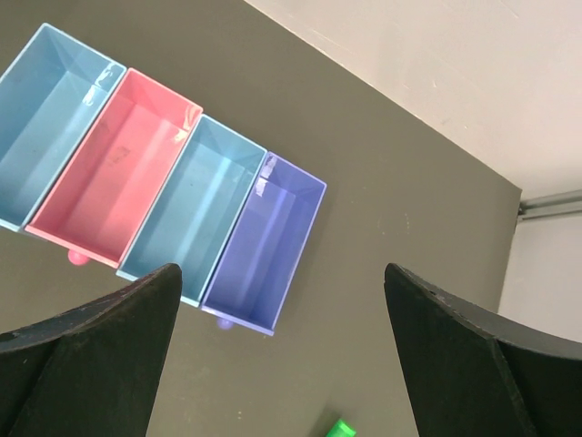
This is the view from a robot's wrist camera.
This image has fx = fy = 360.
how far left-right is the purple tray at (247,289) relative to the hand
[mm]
left: 45 millimetres
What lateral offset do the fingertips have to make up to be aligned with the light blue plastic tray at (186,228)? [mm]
left: 110 millimetres
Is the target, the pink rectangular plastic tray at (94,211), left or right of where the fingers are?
left
